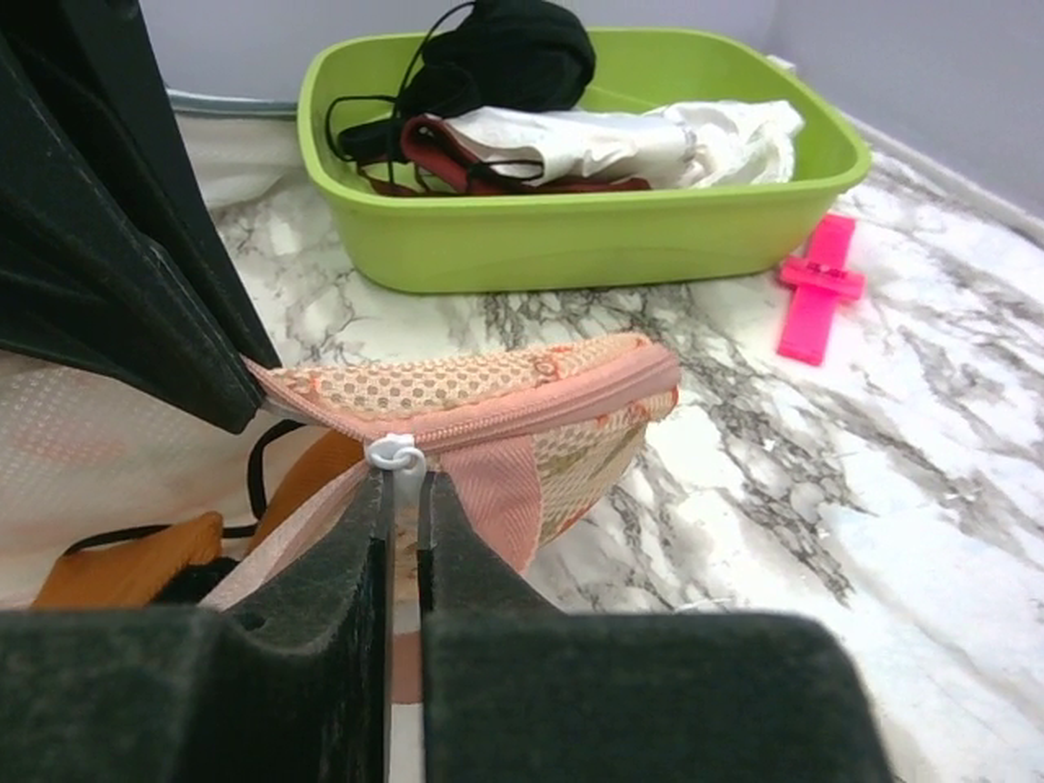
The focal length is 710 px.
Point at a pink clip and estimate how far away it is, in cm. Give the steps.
Position in the image: (814, 273)
Edge pixels: (781, 266), (841, 301)
Apparent span = √((841 - 781)² + (301 - 266)²) = 69 px
Physical span ≈ 4.2 cm
Depth = focal length · physical span / apparent span = 710 · 4.2 / 69 = 43.2 cm
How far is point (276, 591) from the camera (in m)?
0.084
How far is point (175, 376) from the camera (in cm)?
13.7
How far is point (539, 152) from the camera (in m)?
0.417
